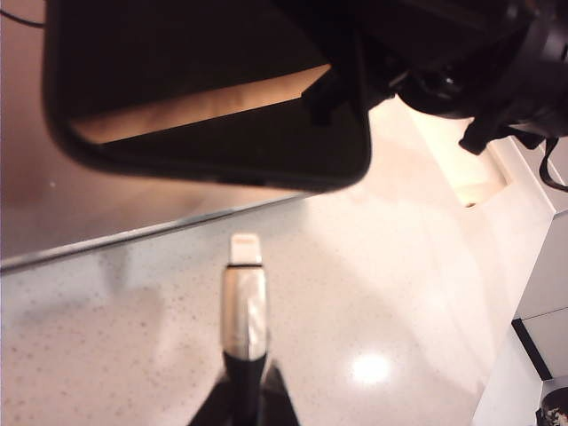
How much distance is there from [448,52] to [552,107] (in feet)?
0.250

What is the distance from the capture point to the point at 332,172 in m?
0.106

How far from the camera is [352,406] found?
0.220 metres

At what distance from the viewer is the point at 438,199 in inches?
18.96

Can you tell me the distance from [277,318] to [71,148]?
0.509 ft

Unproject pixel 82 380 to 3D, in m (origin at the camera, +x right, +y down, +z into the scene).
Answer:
(-0.071, 0.056, 0.137)

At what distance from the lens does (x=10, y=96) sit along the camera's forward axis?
0.472 feet

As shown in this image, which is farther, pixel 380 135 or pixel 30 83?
pixel 380 135

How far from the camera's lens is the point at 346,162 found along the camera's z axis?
0.358 feet

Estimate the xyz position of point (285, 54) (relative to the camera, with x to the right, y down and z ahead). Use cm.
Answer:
(-0.2, -4.4, 11.1)

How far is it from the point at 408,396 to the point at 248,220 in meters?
0.154

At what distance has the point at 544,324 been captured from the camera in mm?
1879

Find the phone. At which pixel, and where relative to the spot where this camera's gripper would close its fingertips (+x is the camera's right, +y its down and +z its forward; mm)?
[214,98], offset (-9, -65, 0)

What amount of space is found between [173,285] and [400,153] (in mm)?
353

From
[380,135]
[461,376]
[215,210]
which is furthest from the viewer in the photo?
[380,135]

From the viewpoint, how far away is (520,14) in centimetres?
11.3

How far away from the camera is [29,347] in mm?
131

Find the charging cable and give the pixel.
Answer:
(244,306)

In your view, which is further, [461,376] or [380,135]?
[380,135]
